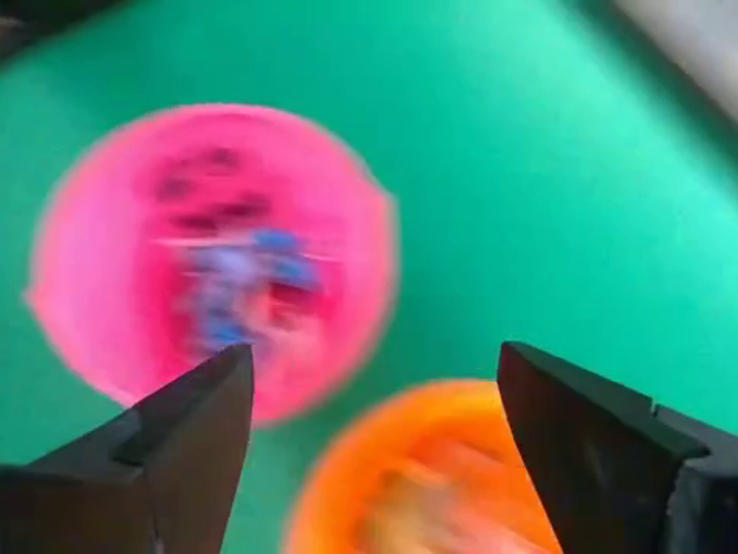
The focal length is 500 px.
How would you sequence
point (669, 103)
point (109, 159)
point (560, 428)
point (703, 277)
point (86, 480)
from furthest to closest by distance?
point (669, 103) → point (703, 277) → point (109, 159) → point (560, 428) → point (86, 480)

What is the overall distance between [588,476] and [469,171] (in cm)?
29.4

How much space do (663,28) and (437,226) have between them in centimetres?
23.2

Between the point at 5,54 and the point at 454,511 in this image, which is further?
the point at 5,54

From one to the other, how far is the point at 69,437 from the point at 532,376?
0.31 m

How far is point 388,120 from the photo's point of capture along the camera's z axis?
0.36 m

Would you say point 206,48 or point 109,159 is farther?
point 206,48

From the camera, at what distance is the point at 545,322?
0.32 metres

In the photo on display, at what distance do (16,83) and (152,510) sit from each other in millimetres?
446

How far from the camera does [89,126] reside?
14.32 inches

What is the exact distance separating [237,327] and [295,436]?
0.252 feet

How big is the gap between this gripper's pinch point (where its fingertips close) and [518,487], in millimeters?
143

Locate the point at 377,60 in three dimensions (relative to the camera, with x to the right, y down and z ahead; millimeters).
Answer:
(6, -163, 378)

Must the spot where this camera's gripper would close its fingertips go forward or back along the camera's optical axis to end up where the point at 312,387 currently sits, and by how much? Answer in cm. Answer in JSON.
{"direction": "forward", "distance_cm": 8.9}

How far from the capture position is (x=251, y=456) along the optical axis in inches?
11.73

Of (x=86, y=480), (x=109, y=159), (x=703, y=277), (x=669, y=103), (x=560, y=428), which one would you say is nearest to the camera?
(x=86, y=480)

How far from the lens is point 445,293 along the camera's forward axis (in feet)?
1.07

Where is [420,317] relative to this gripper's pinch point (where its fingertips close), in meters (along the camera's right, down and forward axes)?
(0.029, 0.007, 0.213)

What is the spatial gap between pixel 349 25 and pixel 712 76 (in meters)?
0.27

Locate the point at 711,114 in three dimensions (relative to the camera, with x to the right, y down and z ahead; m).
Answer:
(0.239, -0.114, 0.363)

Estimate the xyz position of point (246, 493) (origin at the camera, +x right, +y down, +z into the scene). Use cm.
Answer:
(-7.4, 12.9, 29.2)

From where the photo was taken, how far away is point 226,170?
262 millimetres

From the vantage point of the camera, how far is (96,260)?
227 millimetres

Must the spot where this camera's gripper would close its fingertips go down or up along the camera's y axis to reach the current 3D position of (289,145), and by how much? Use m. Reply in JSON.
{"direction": "up", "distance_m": 0.082}

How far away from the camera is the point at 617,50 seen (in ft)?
1.24

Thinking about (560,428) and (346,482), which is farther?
(346,482)

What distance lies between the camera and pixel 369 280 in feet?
0.70
